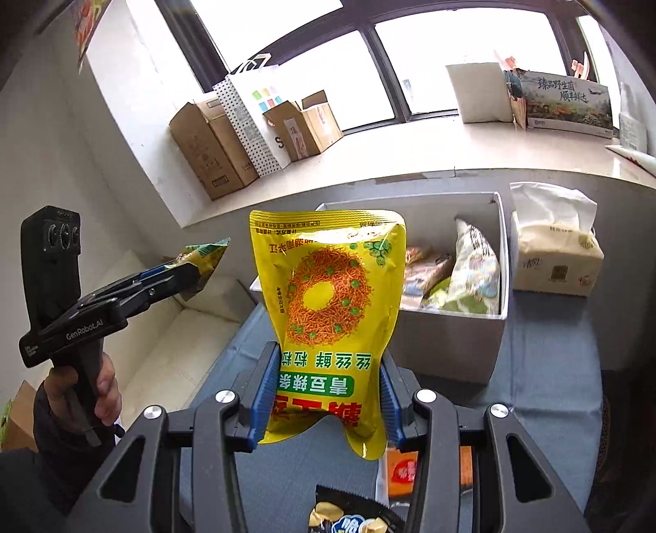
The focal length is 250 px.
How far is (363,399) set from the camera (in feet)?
0.316

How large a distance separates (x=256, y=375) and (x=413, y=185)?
1.284ft

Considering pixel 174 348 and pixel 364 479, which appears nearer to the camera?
pixel 364 479

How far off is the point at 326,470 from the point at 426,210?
1.165ft

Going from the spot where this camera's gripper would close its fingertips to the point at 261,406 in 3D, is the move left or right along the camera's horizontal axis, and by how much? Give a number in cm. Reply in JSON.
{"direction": "left", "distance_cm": 2.3}

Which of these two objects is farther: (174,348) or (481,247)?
(174,348)

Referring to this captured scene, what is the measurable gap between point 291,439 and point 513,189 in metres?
0.419

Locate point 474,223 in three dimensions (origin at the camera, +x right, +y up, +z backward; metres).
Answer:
(0.208, 0.083, -0.297)

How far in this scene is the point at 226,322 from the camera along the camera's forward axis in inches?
38.06

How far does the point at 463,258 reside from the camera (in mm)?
261

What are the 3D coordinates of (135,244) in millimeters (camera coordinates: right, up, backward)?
(-984, 209, -1040)

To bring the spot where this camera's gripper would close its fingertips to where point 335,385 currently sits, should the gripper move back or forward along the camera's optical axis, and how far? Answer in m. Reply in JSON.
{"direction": "back", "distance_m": 0.033}

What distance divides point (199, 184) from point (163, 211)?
18.3cm

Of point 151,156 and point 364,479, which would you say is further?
point 151,156

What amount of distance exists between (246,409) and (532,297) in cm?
35.8

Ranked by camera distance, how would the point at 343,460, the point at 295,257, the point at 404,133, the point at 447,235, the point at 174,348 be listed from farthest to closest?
the point at 174,348 → the point at 404,133 → the point at 447,235 → the point at 343,460 → the point at 295,257

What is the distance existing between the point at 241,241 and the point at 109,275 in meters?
0.829

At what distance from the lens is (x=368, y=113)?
792 millimetres

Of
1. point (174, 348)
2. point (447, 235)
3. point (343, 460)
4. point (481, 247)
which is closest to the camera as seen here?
point (343, 460)

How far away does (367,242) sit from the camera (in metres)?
0.119

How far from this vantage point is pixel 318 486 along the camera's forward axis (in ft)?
0.662

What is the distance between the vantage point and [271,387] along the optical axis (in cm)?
9.2

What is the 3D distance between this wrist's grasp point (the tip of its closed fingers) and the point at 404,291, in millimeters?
159

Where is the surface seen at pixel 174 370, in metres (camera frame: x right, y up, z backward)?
(-0.609, -0.350, -0.856)

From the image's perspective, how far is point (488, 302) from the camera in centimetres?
19.1

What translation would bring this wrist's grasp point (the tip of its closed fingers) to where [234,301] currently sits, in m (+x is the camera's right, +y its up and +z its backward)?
(-0.335, -0.030, -0.774)

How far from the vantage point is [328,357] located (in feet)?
0.330
